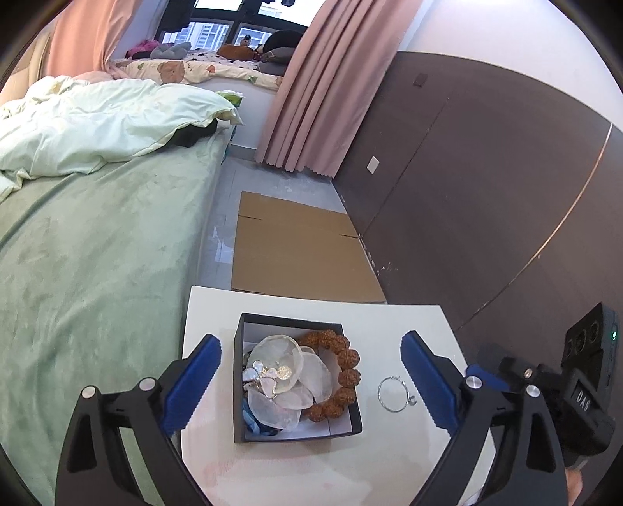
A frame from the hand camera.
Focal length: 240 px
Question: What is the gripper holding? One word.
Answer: Nothing

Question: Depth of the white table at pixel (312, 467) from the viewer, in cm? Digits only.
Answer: 17.8

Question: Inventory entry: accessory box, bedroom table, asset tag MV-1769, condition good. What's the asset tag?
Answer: The asset tag is MV-1769.

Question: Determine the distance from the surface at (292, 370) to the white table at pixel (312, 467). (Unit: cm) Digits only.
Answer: 11.1

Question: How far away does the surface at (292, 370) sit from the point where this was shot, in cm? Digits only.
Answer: 21.4

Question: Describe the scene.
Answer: A gripper reaches over a white table in a bedroom, where an open dark box of accessories sits beside a silver ring-shaped item. A bed with green bedding is on the left, and flattened cardboard lies on the floor beyond the table. Pink curtains hang by a window at the back, and dark panelling covers the wall on the right.

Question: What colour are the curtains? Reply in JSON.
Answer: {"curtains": "pink"}

